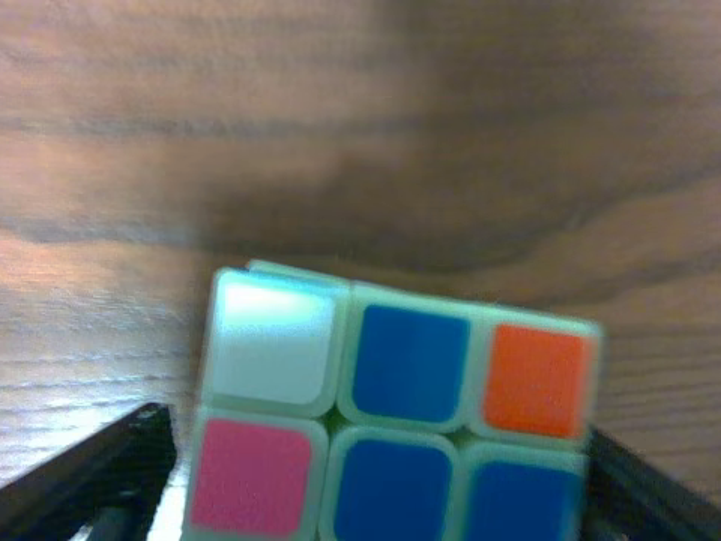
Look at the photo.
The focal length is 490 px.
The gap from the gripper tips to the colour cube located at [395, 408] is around 3.4 cm.
